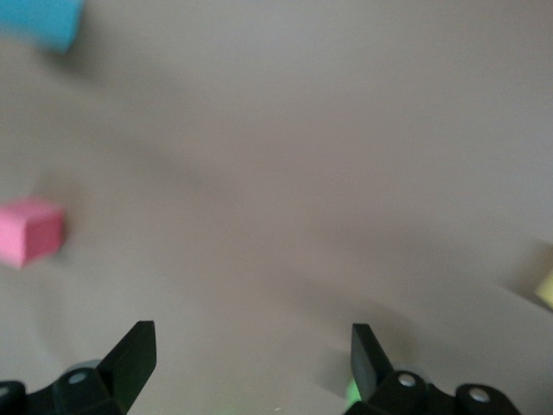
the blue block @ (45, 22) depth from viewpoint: 14 in.
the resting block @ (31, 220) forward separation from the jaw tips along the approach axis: 10 in.
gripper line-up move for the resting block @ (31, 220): 12 in to the left; 1 in up.
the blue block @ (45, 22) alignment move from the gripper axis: 9 in to the left; 9 in up.
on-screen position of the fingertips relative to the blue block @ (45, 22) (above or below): Below.
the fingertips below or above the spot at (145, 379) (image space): Above.
